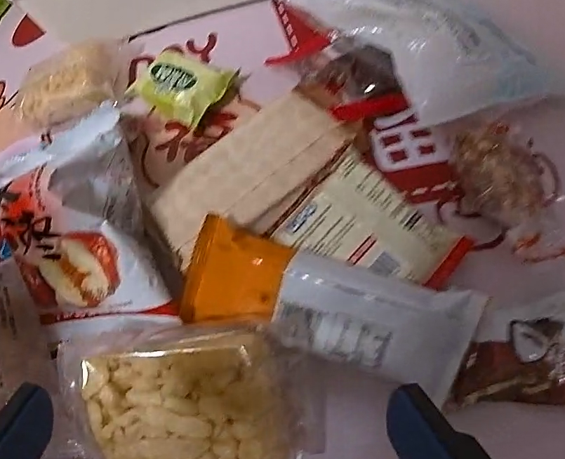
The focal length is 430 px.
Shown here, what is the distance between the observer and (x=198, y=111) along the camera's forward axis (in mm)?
244

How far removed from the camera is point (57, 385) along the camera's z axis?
199 mm

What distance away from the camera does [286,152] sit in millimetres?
219

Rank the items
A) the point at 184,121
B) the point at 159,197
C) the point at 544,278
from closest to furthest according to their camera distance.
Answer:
the point at 544,278 → the point at 159,197 → the point at 184,121

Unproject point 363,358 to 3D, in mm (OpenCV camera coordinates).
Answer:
(34, 52, 169)

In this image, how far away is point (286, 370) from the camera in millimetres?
170

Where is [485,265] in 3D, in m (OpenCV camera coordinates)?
(0.101, 0.016, 0.195)

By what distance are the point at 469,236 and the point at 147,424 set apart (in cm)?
17.4

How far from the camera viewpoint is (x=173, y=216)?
215 mm

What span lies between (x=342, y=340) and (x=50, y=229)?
0.14m

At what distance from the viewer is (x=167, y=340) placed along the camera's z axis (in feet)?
0.56

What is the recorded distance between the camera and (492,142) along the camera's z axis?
0.19 meters

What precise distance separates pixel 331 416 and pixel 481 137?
5.84 inches

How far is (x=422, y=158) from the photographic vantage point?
22.3 centimetres

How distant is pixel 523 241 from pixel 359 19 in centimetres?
13.8

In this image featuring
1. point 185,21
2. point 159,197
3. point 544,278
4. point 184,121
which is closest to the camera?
point 544,278

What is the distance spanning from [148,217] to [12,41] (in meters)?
0.32

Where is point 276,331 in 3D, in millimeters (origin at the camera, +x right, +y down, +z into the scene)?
(-2, 42, 175)

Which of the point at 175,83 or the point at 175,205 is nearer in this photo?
the point at 175,205

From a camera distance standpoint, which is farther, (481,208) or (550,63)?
(550,63)

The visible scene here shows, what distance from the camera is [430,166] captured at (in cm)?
22.0

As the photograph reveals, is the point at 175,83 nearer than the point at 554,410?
No

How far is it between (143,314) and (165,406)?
0.05m
